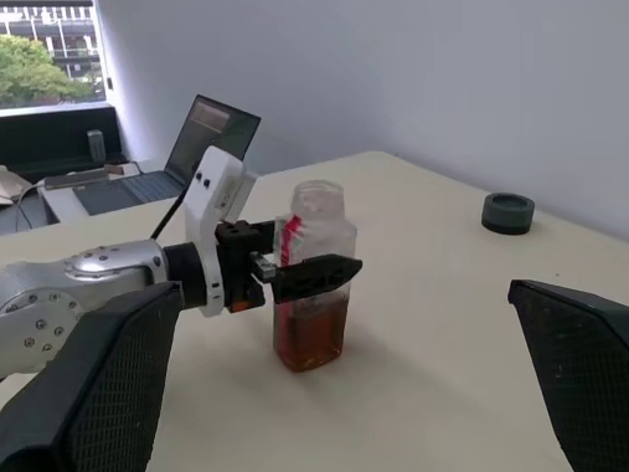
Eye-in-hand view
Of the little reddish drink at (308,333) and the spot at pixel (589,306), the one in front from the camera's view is the spot at pixel (589,306).
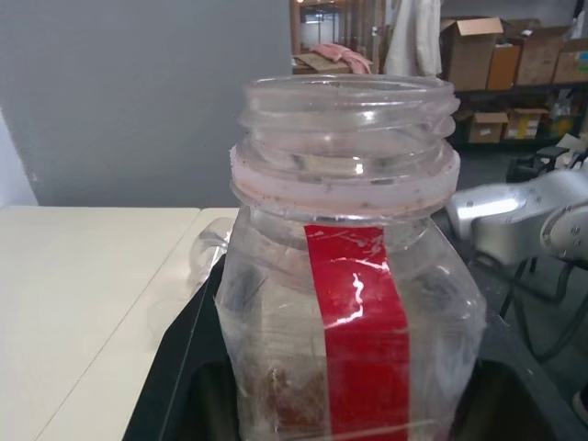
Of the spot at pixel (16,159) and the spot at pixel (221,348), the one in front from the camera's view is the spot at pixel (221,348).
